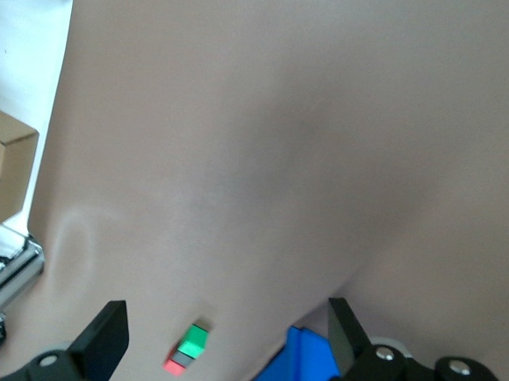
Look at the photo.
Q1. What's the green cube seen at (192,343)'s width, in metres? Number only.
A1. 0.044

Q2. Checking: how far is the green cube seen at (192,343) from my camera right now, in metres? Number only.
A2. 0.599

